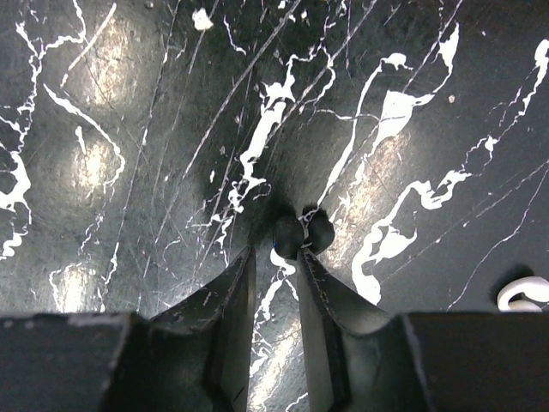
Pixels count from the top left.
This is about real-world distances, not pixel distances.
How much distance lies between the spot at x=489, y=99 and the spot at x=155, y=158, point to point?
Roughly 13.6 centimeters

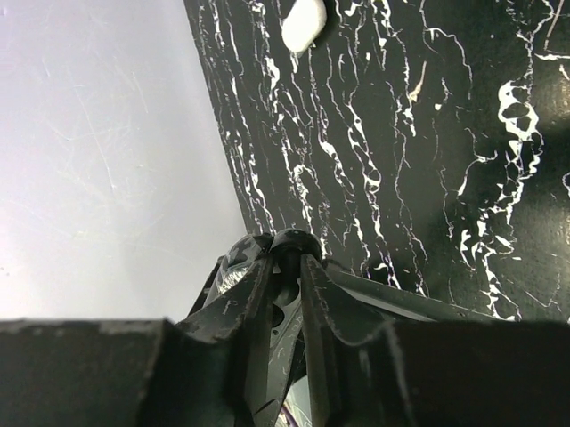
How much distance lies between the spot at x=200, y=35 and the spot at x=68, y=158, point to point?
Roughly 31.7 centimeters

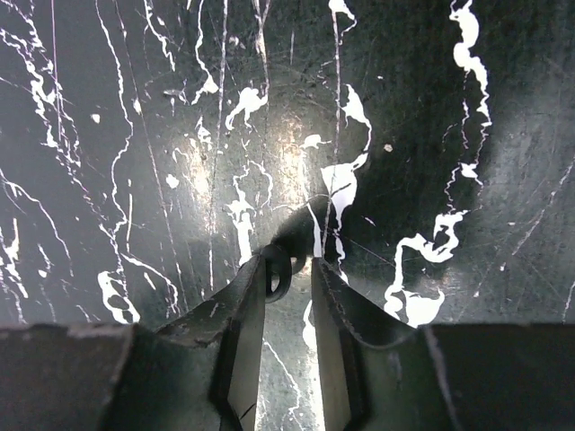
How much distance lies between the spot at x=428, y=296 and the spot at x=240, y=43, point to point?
Roughly 12.3 centimeters

